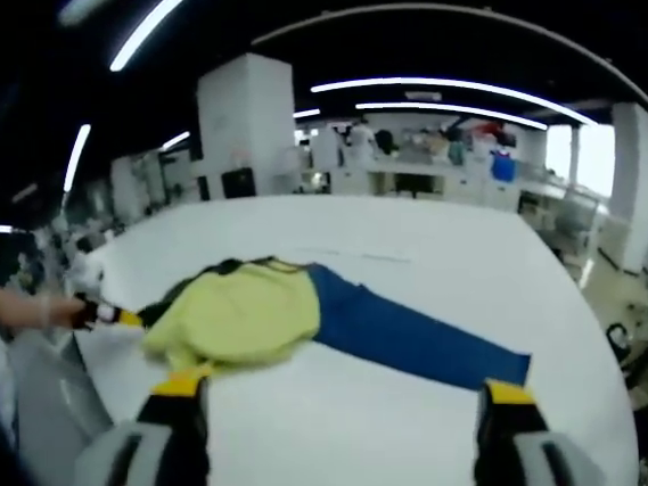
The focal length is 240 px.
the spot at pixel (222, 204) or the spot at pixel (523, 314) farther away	the spot at pixel (222, 204)
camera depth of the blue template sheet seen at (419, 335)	30.8 centimeters
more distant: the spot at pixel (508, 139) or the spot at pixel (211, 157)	the spot at pixel (508, 139)
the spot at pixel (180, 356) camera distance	26.6 centimeters
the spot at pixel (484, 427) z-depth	5.4 centimeters
